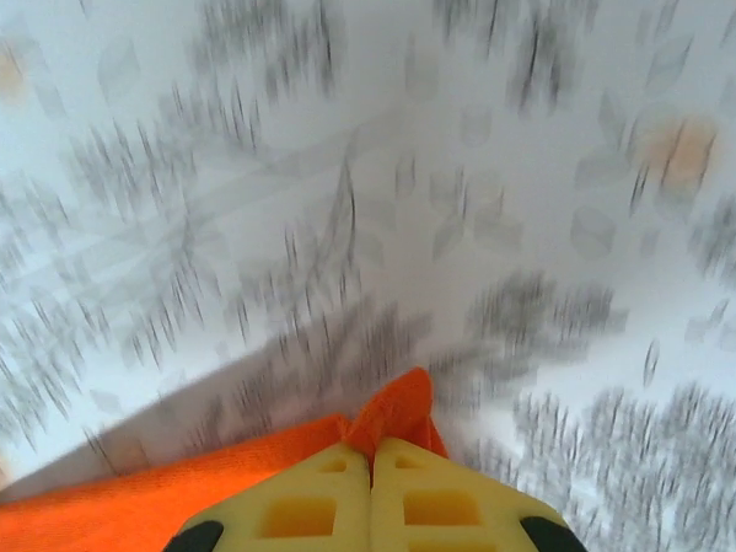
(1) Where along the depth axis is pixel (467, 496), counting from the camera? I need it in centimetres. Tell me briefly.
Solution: 7 centimeters, roughly.
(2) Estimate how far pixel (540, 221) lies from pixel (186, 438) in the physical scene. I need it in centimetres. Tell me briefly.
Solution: That's roughly 10 centimeters.
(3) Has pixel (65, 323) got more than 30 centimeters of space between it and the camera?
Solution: nope
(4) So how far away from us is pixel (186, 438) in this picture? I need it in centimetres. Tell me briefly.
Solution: Roughly 12 centimeters from the viewpoint.
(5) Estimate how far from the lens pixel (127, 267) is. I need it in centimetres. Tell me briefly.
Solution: Close to 11 centimeters.
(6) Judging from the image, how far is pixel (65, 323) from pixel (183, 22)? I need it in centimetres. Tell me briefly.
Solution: Estimated: 8 centimeters.
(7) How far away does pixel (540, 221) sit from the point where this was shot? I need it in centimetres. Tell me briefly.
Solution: Depth: 10 centimeters.
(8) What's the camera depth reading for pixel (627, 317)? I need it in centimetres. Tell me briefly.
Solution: Depth: 10 centimeters.
